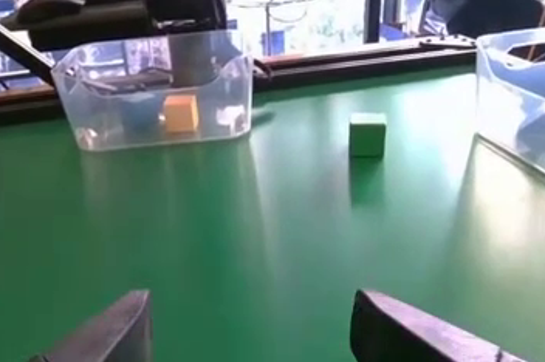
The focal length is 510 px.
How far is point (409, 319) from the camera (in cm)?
8.8
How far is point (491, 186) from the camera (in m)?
0.392
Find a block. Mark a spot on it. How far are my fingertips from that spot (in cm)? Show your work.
Where the fingertips would meet: pixel (263, 311), depth: about 10.9 cm
Block: pixel (366, 143), depth: about 45.2 cm
Ahead = object depth - fingertip depth = 45.2 - 10.9 = 34.3 cm
Right of the fingertips: about 12.5 cm
Down from the fingertips: about -9.2 cm
Total distance = sqrt(ahead^2 + right^2 + down^2) = sqrt(34.3^2 + 12.5^2 + (-9.2)^2) = 37.6 cm
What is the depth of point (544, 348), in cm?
24.7
